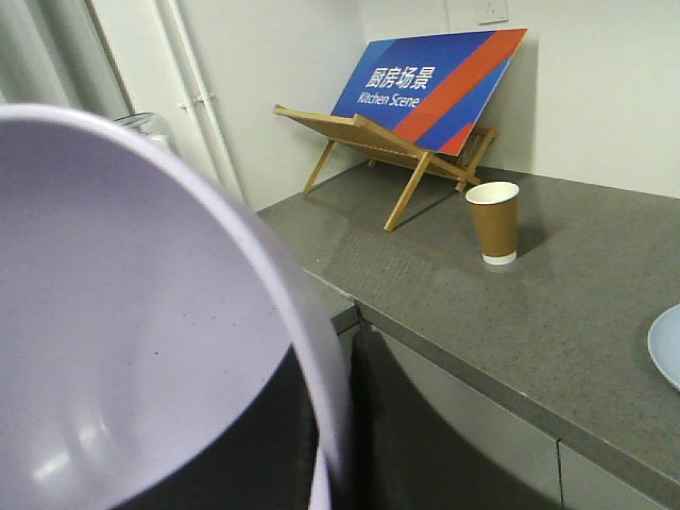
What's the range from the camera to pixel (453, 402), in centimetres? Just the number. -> 85.1
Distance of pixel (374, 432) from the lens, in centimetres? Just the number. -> 8.0
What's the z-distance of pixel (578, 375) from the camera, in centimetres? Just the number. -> 68.7
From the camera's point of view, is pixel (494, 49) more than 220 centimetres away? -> no
